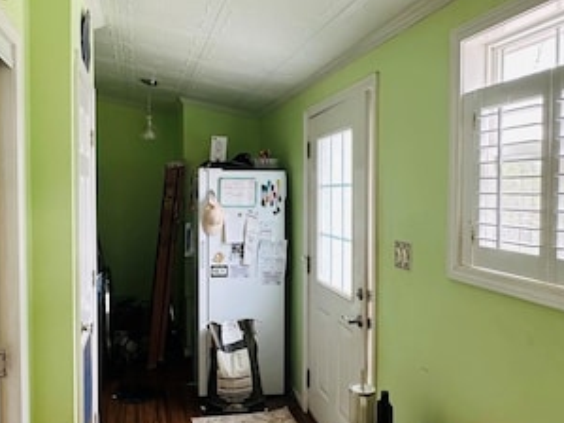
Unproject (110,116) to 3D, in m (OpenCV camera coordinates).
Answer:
(-1.77, -0.97, 4.63)

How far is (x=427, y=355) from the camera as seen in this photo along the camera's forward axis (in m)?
1.99

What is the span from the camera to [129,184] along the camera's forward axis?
4704 mm

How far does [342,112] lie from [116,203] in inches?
112

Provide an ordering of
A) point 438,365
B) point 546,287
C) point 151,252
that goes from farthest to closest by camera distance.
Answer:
point 151,252, point 438,365, point 546,287

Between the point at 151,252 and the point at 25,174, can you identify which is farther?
the point at 151,252

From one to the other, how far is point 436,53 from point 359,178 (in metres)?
0.75

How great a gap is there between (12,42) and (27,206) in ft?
1.79

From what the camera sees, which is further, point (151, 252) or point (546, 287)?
point (151, 252)

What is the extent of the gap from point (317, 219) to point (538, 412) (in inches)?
72.5

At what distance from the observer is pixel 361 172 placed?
8.13 ft

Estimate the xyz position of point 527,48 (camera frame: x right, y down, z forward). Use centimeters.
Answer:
(75, -51, 162)

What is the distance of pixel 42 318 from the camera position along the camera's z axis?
63.5 inches

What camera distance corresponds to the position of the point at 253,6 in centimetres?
208

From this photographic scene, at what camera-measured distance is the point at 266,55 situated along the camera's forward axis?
2733 millimetres

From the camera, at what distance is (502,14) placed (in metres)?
1.58

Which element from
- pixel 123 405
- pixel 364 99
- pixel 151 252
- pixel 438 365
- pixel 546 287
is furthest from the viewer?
pixel 151 252

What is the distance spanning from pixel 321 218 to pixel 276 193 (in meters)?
0.55

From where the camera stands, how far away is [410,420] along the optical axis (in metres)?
2.10

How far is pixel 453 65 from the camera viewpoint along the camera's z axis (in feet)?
5.92

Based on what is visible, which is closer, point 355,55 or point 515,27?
point 515,27

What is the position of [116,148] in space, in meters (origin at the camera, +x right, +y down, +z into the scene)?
(-1.72, -0.65, 4.65)

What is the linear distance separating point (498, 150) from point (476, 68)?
0.34m
